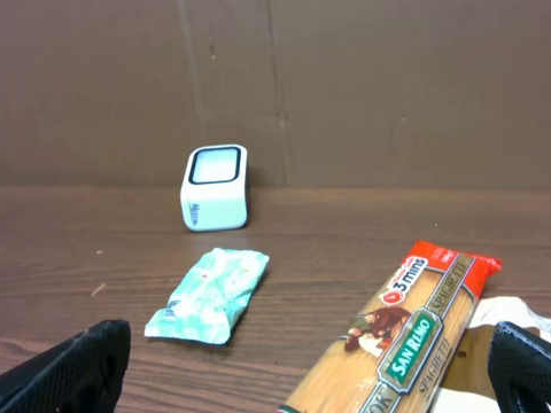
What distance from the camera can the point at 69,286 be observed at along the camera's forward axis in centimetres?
45.9

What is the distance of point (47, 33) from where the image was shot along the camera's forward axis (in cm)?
66.6

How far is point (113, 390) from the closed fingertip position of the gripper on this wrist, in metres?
0.048

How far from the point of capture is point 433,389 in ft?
0.843

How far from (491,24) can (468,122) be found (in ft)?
0.439

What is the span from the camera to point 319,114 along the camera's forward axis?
595 mm

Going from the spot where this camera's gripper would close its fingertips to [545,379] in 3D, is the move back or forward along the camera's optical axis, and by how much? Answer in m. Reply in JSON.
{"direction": "back", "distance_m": 0.026}

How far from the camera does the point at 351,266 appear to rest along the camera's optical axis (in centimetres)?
43.0

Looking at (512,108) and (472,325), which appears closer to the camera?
(472,325)

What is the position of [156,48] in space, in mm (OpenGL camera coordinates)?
(-193, 258, -623)

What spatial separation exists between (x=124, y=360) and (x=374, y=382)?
20.1 cm

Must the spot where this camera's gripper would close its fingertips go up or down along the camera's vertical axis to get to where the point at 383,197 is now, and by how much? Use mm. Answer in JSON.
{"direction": "up", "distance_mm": 48}

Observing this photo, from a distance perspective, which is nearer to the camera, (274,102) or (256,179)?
(274,102)

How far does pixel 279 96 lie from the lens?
601 mm

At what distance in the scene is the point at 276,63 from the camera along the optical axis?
58.0cm

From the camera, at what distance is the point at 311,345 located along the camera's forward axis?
0.330 metres

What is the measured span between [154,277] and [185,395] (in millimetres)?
183

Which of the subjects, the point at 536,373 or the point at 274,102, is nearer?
the point at 536,373

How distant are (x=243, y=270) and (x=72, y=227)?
34.3cm

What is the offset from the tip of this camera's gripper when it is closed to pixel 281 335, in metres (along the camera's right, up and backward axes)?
(-0.001, -0.085, -0.252)

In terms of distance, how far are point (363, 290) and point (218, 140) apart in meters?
0.394

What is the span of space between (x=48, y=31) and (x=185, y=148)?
0.297m

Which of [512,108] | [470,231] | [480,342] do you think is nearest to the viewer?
[480,342]

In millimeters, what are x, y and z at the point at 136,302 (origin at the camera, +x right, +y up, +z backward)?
(-150, -104, -416)

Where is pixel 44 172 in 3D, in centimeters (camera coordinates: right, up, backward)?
(-47.6, 7.0, -80.7)

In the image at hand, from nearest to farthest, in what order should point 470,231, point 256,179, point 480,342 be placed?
point 480,342 < point 470,231 < point 256,179

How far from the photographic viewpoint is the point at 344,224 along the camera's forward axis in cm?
52.2
